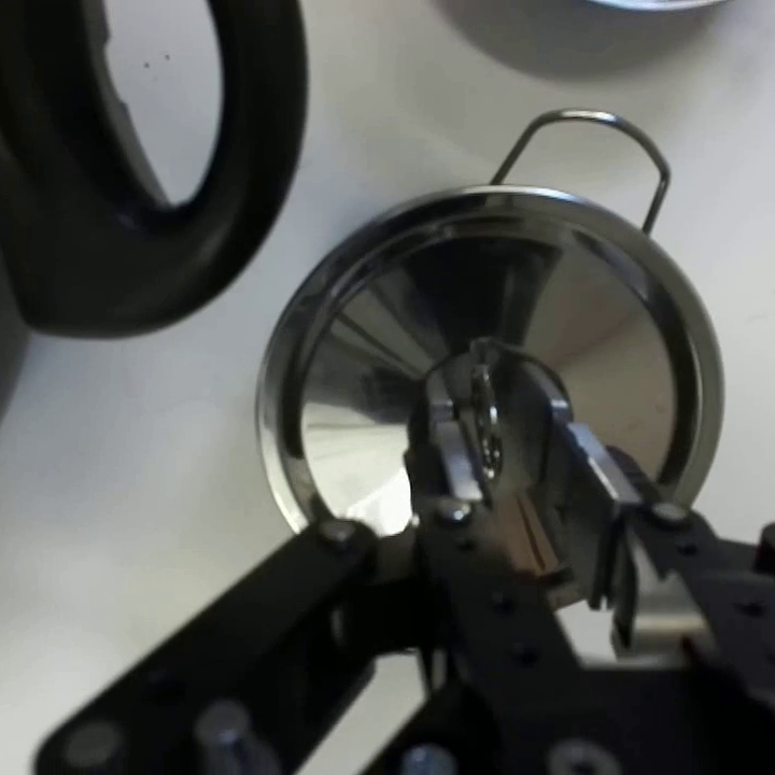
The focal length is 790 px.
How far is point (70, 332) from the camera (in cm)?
13.5
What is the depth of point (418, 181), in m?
0.220
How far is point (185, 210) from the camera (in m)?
0.123
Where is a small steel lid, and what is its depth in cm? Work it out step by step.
Pixel: (501, 262)
Edges: (270, 343), (697, 298)
Apparent span = √((697 - 270)² + (343 - 298)²) = 429 px
Real span ≈ 9.2 cm
Depth = focal length × real span / apparent span = 790 × 9.2 / 429 = 16.9 cm
